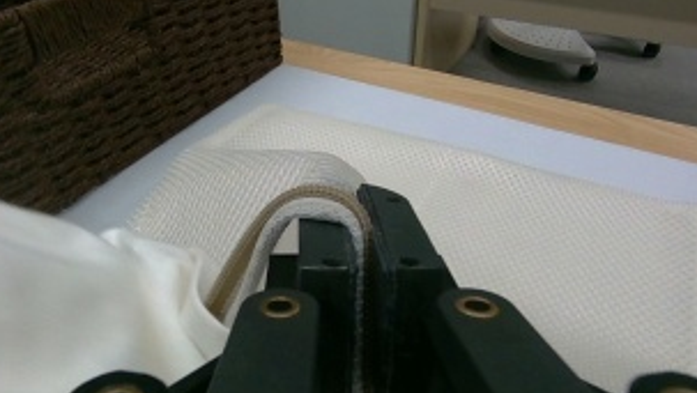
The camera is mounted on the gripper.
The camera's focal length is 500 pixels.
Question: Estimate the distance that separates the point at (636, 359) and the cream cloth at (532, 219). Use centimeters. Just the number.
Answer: 9.0

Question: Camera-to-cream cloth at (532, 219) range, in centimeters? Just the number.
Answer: 28.9

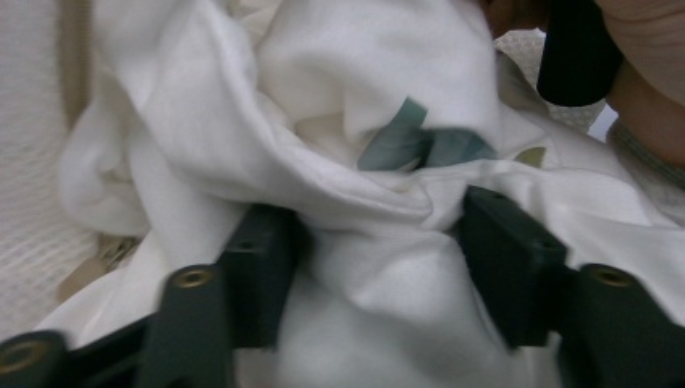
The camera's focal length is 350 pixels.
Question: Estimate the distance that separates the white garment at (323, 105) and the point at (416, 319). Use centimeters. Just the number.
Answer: 6.0

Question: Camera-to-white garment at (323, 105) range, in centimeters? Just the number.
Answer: 9.8

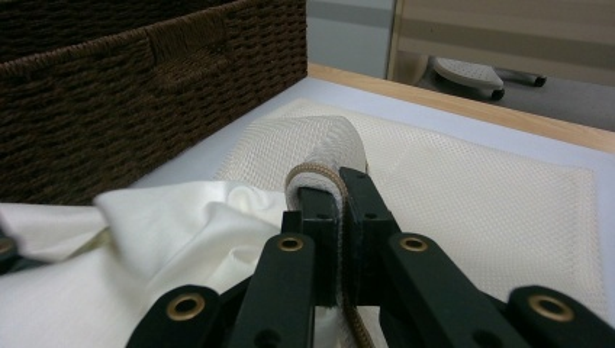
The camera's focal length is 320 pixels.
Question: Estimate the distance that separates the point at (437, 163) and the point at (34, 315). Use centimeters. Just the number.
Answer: 29.3

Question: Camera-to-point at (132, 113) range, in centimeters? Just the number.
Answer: 26.4

